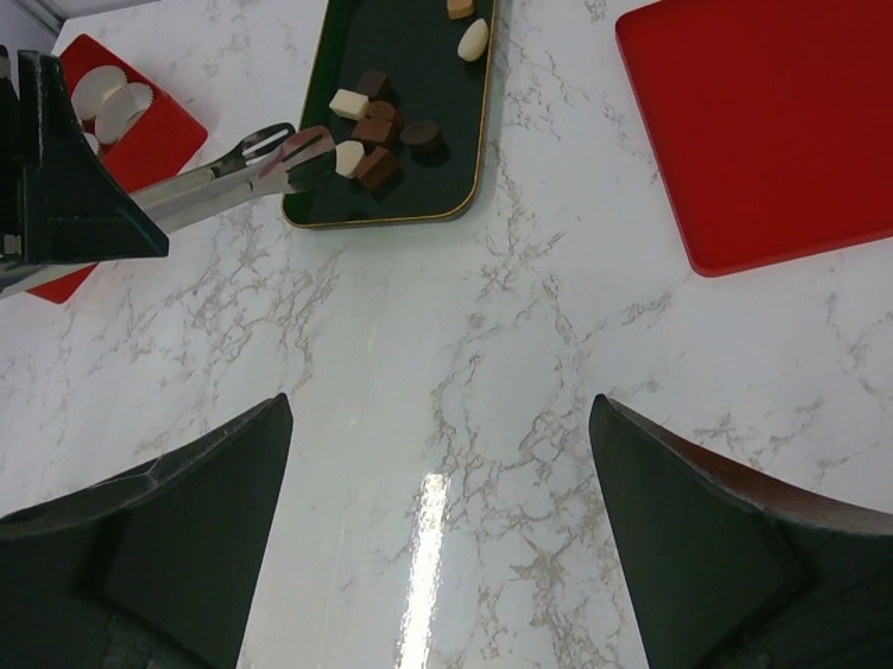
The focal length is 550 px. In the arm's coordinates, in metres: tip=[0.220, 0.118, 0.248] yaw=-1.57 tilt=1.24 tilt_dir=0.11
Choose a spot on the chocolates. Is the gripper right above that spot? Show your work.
Chocolates: pixel (377, 133)
Spot straight below the gripper: (556, 485)
Error right in the picture ≈ -0.129 m
Error up in the picture ≈ 0.305 m
Picture right, in the arm's axes = (cos(yaw), sin(yaw)) = (cos(-1.57), sin(-1.57)) = (0.001, -1.000)
Picture up, in the arm's axes = (-sin(yaw), cos(yaw)) = (1.000, 0.001)
Move = error right * picture right + error up * picture up = -0.129 * (0.001, -1.000) + 0.305 * (1.000, 0.001) = (0.305, 0.129) m
Goal = tip + move = (0.220, 0.118) + (0.305, 0.129) = (0.525, 0.247) m
Distance to move = sqrt(0.305^2 + 0.129^2) = 0.331 m
Lined up (within 0.02 m)? 0.331 >= 0.02, so no
